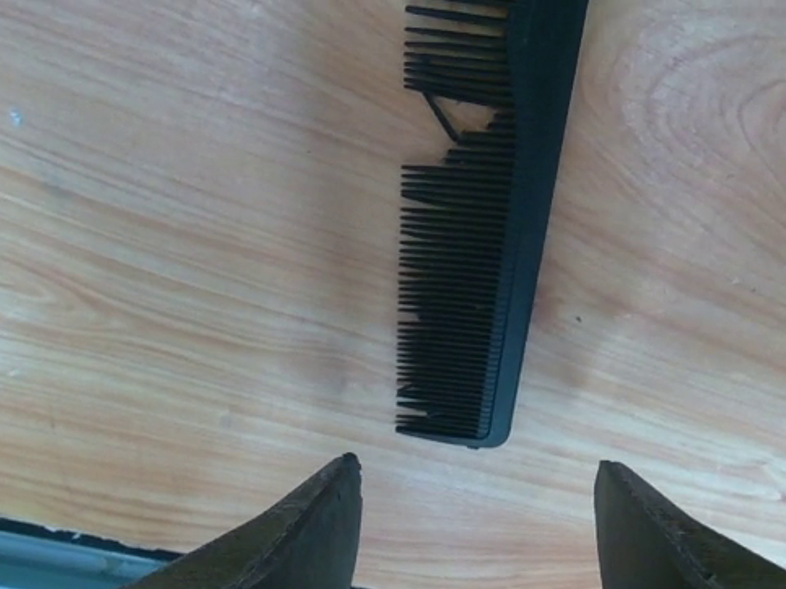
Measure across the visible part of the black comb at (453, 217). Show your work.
Actual span ≈ 2.7 cm
Edge pixels: (403, 215), (546, 223)
Span in the image = √((546 - 403)² + (223 - 215)²) = 143 px
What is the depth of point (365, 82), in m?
0.116
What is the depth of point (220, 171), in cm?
12.6
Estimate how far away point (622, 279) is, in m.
0.143
